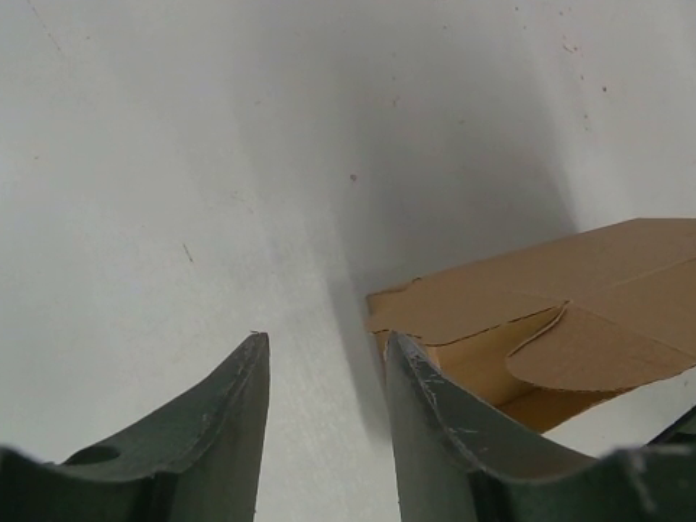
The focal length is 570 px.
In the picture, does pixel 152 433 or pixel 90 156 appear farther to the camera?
pixel 90 156

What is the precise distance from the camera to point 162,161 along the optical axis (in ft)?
0.914

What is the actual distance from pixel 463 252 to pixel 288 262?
0.387 ft

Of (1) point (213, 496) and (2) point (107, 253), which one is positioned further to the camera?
(2) point (107, 253)

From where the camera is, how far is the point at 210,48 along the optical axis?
296 millimetres

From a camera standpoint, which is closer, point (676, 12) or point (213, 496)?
point (213, 496)

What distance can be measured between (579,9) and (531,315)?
1.064ft

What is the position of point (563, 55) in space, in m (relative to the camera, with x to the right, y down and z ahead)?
(0.159, -0.151, 0.419)

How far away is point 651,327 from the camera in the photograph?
18.5 centimetres

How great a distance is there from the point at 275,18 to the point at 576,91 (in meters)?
0.235

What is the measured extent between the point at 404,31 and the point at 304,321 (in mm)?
194

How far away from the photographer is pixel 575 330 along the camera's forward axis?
7.73 inches

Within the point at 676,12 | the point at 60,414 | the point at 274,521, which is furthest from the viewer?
the point at 676,12

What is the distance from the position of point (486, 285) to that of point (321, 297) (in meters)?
0.091

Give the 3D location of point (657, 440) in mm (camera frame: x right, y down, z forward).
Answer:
(231, 134, 424)

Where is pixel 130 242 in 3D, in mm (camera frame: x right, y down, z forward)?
(-104, -9, 268)

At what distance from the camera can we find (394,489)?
319 mm

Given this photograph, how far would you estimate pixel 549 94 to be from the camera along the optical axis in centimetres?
40.8

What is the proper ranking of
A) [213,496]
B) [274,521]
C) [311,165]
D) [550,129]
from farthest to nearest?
[550,129]
[311,165]
[274,521]
[213,496]

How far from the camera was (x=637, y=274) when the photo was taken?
0.758 feet

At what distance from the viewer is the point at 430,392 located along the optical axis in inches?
4.00

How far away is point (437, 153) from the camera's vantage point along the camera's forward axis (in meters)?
0.357

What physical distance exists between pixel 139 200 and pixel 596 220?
31.7 centimetres
